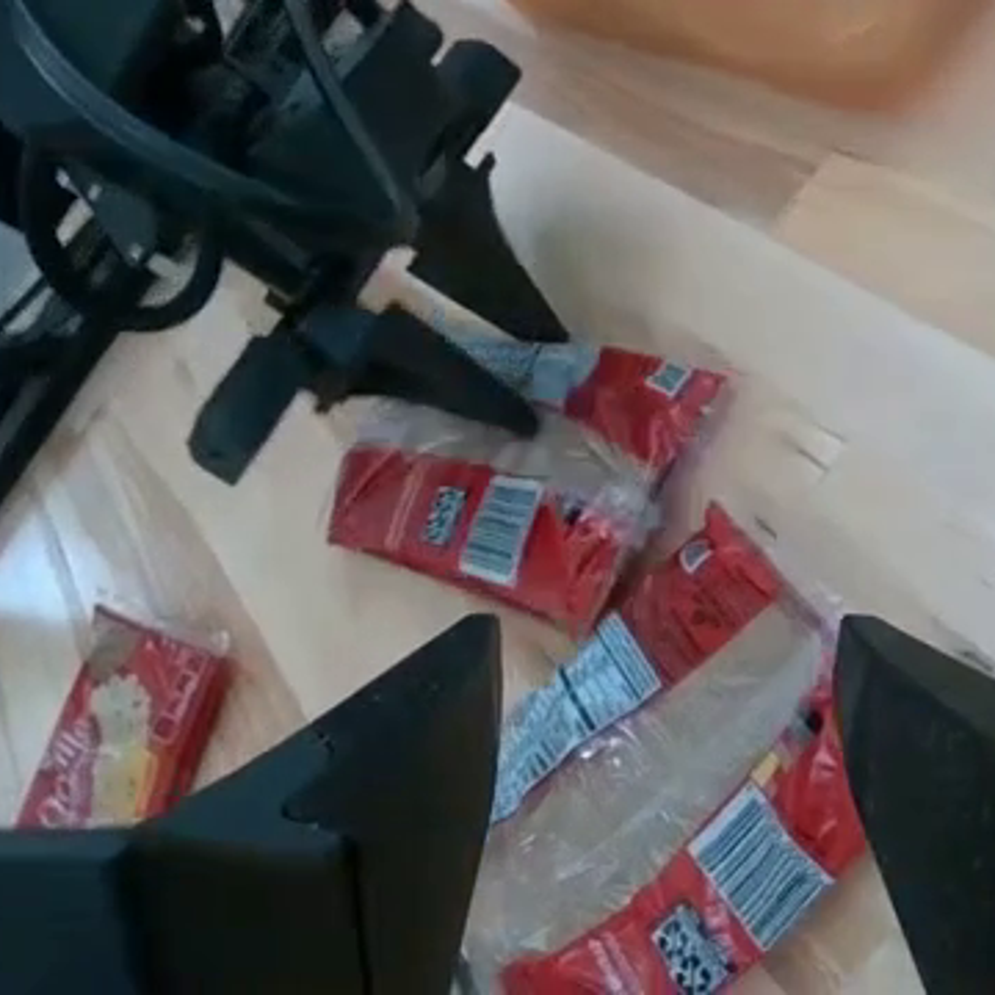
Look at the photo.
- Please say whether the red popcorn bag at pixel (512, 515) lies to the right of the robot's hand. Reply YES or NO.
- NO
- What translation of the gripper, in its own frame, lands the fingertips on the red packet at pixel (778, 844)? No need to be exact. Tell me briefly.
- About 45 mm right, 128 mm down and 110 mm forward.
- What is the depth gap between the gripper fingertips and the red popcorn bag at pixel (512, 515), along the approach direction only? No need to be exact. Tell me briefly.
- 223 mm in the pointing direction.
